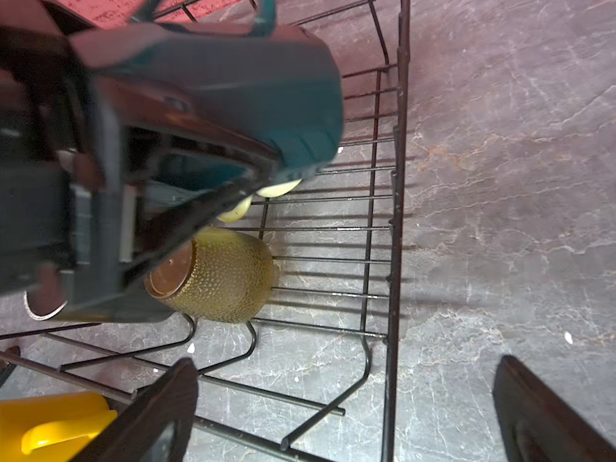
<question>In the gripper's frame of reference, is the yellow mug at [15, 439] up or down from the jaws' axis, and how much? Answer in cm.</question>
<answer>19.4 cm down.</answer>
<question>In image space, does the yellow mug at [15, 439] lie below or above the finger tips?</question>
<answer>Below.</answer>
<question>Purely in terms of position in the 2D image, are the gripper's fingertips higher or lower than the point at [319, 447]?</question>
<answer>Higher.</answer>
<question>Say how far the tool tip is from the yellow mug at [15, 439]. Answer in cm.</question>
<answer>Roughly 33.7 cm.</answer>
